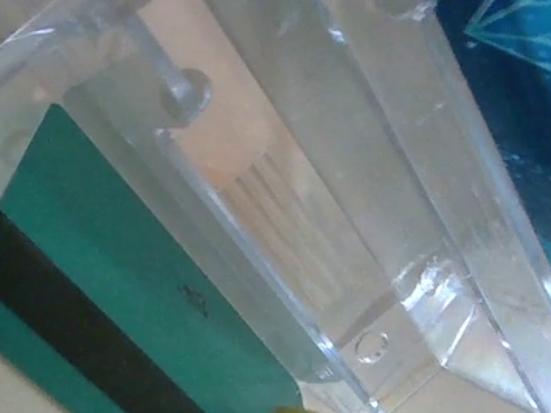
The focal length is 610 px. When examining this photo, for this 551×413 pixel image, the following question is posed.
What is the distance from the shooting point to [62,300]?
0.073 metres

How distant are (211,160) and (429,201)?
2.10 inches

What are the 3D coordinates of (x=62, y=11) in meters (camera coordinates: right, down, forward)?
(-0.035, -0.032, 0.098)

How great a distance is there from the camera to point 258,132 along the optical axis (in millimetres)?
120

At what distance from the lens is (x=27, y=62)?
3.86 inches

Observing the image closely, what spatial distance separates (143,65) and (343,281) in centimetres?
6.6

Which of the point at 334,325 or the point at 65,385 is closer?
the point at 65,385

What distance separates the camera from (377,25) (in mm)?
121

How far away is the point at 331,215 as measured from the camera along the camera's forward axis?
5.23 inches

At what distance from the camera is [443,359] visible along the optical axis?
161 mm

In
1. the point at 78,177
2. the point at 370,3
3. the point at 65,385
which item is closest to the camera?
the point at 65,385

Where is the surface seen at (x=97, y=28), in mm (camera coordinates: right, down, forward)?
(-30, -30, 101)

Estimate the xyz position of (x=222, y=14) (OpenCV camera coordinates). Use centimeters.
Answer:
(-1.0, -3.4, 10.9)

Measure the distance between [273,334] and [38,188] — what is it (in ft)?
0.236

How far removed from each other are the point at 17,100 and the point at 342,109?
0.205 ft

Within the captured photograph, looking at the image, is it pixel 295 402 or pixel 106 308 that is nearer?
pixel 106 308

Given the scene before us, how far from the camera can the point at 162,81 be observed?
10.8 centimetres

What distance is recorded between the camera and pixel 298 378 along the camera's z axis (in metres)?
0.144

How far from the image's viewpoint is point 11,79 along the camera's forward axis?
0.098m

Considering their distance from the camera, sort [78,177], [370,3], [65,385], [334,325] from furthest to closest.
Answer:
[334,325] → [370,3] → [78,177] → [65,385]

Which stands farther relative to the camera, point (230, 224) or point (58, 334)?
point (230, 224)
